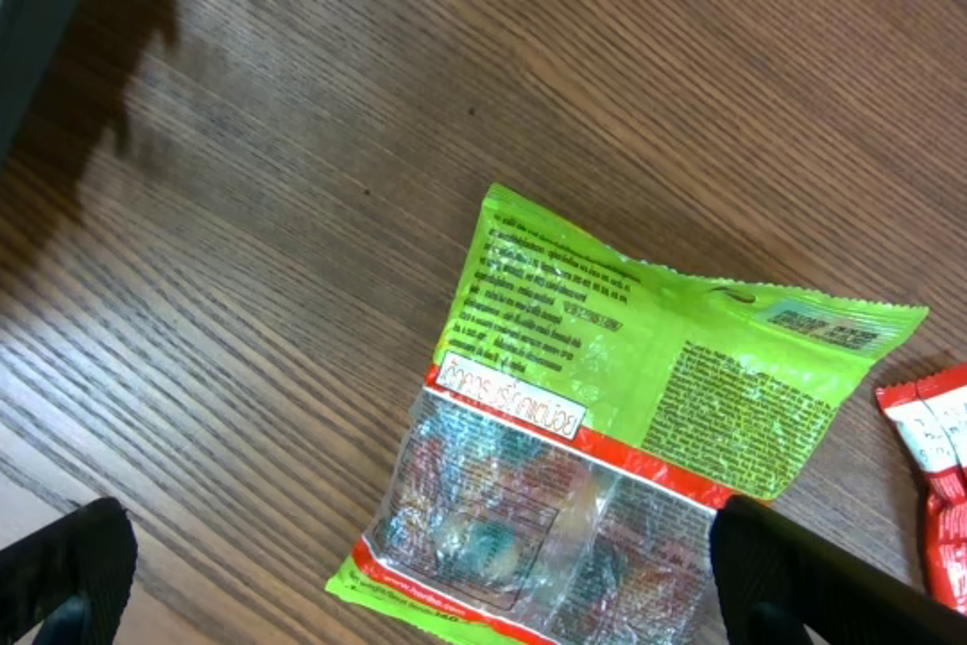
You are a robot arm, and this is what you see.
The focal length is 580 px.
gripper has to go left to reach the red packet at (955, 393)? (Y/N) N
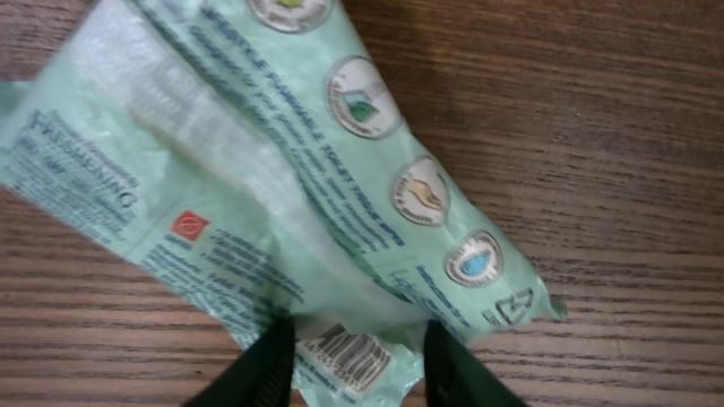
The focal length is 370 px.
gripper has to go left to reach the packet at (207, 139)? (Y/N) Y
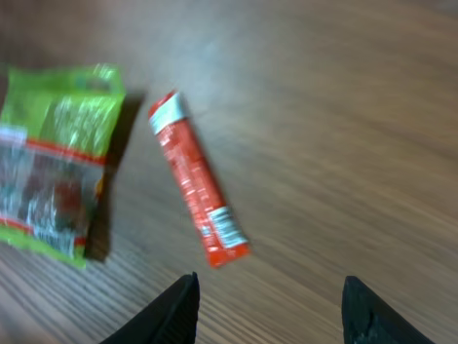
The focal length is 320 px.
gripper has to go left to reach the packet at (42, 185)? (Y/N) Y
